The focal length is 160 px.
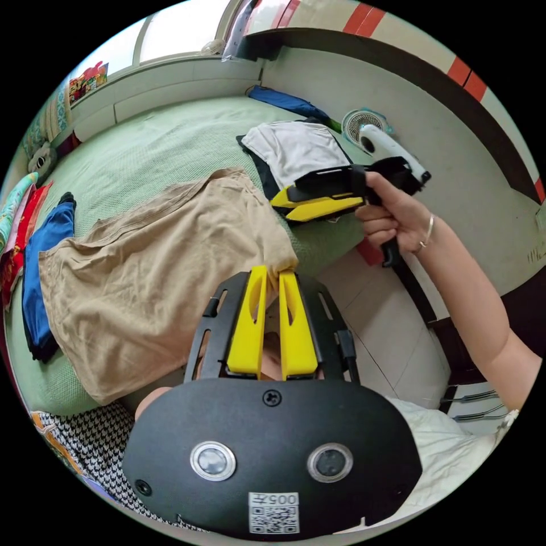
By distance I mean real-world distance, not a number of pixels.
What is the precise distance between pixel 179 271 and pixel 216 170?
27.3 centimetres

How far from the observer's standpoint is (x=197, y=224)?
0.29 meters

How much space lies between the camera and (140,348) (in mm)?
199

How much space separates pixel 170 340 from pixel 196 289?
0.10 meters

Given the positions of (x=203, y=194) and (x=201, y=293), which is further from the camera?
(x=203, y=194)

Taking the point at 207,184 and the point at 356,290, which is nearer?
the point at 207,184

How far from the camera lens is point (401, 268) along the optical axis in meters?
1.06

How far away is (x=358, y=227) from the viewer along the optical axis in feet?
1.42

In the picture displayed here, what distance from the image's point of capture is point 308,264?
0.36 metres

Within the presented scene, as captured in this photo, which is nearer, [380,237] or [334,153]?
[380,237]

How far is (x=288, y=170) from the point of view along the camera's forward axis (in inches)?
12.22

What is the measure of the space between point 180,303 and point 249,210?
22.3cm

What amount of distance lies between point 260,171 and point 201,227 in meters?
0.22

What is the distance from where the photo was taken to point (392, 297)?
40.14 inches

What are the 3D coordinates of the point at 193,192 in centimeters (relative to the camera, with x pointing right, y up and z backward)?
(-19.2, 19.6, -31.3)

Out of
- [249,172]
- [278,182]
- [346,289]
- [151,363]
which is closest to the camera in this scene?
[151,363]

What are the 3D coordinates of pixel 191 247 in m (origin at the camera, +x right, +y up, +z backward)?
(-0.153, 0.053, -0.266)

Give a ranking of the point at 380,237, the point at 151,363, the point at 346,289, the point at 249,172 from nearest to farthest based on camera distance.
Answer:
the point at 380,237
the point at 151,363
the point at 249,172
the point at 346,289

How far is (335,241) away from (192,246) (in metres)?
0.33

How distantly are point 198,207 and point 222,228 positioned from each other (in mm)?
84

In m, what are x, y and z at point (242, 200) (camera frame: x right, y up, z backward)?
(-0.074, 0.168, -0.325)

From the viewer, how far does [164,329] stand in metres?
0.22

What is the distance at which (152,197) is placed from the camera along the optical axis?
0.940ft
